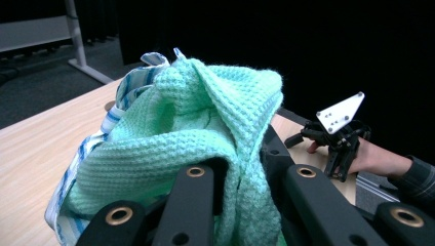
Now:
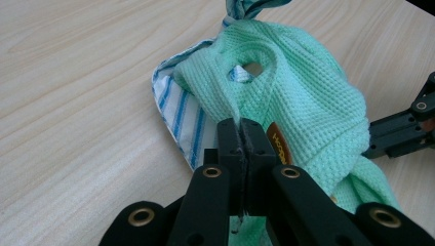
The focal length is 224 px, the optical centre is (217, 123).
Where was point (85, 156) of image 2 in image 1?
hidden
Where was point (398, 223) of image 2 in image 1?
on the gripper
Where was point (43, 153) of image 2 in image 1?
hidden
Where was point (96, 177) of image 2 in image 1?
hidden
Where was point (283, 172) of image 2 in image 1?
on the gripper
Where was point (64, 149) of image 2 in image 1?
hidden
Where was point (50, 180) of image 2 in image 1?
hidden
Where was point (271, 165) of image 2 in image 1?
on the gripper
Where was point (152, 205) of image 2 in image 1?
on the gripper
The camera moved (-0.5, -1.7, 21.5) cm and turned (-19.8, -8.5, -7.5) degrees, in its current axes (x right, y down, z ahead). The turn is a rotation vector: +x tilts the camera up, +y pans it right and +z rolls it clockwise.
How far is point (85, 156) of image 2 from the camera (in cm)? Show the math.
In image 1: hidden, so can't triangulate
Depth by eye ≈ 14.0 cm
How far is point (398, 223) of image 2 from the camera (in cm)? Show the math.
In image 1: it moves with the camera, so can't triangulate
Depth by eye ≈ 5.4 cm
